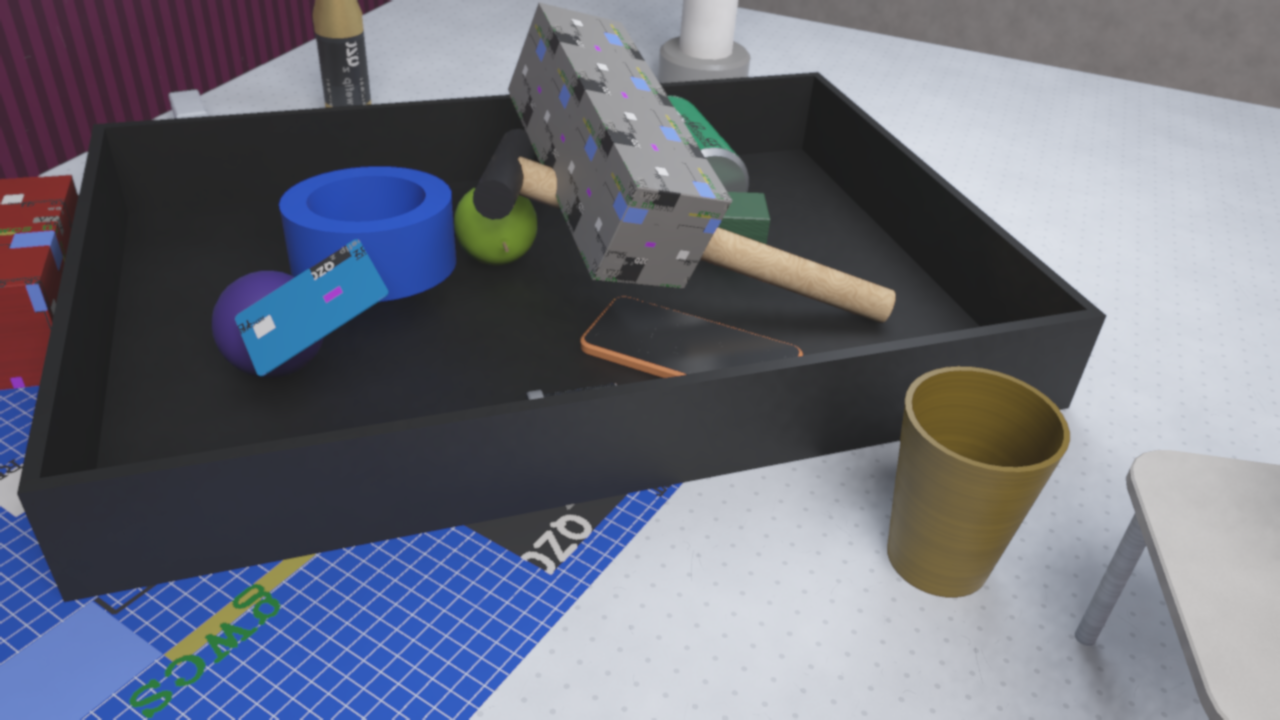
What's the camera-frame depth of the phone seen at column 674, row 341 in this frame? about 27.0 inches
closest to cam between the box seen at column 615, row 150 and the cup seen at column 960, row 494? the cup
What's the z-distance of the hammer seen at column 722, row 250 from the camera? about 27.6 inches
